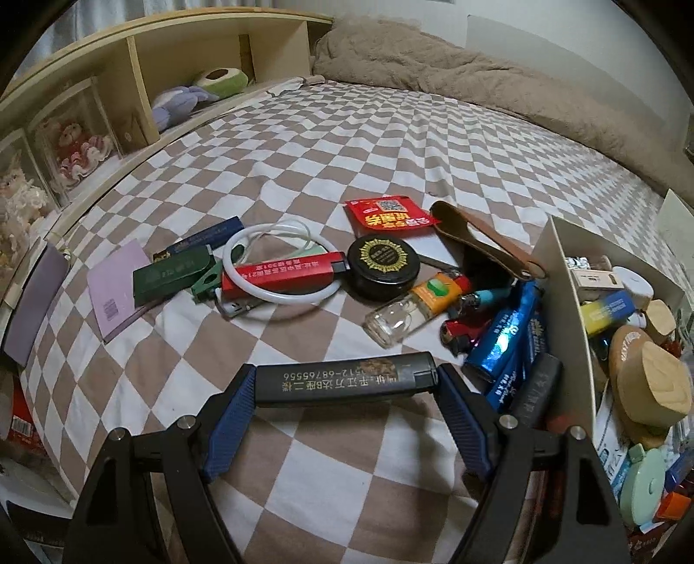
1. From this vantage point, how far off is the open white cardboard box seen at (564, 278)?
(A) 204 millimetres
(B) 541 millimetres
(C) 332 millimetres
(D) 125 millimetres
(D) 125 millimetres
2. So how far away from us is the spot at (154, 173) in this picture?
(A) 139 millimetres
(B) 612 millimetres
(C) 292 millimetres
(D) 1282 millimetres
(C) 292 millimetres
3. What depth would a depth sensor at the camera report for the spot at (264, 385)?
(A) 172 millimetres
(B) 102 millimetres
(B) 102 millimetres
4. Estimate the camera's range to the spot at (432, 110).
(A) 500 millimetres
(B) 2419 millimetres
(C) 5321 millimetres
(D) 1100 millimetres
(A) 500 millimetres
5. From this vantage point, how far off is the brown-and-white chequered bedsheet seen at (304, 143)?
(A) 332 millimetres
(B) 170 millimetres
(A) 332 millimetres
6. Measure the open white cardboard box seen at (564, 278) to the glossy round black tin seen at (384, 267), straight line.
(A) 230 millimetres
(B) 120 millimetres
(B) 120 millimetres
7. The glossy round black tin seen at (384, 267): less than 300 millimetres from camera?
(A) No
(B) Yes
(B) Yes
